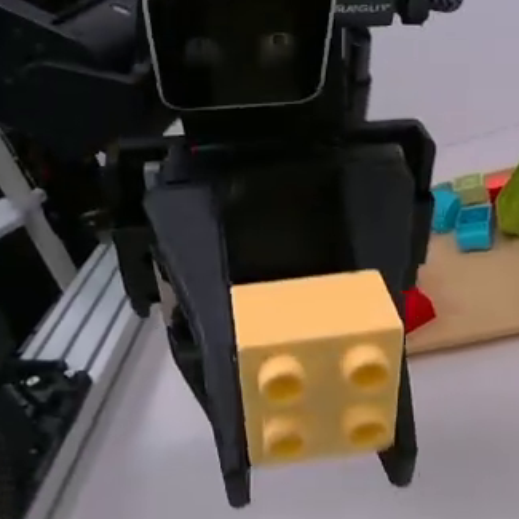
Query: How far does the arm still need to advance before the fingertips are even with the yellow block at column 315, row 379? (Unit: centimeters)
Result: 2.4
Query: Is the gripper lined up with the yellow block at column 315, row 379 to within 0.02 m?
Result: Yes.
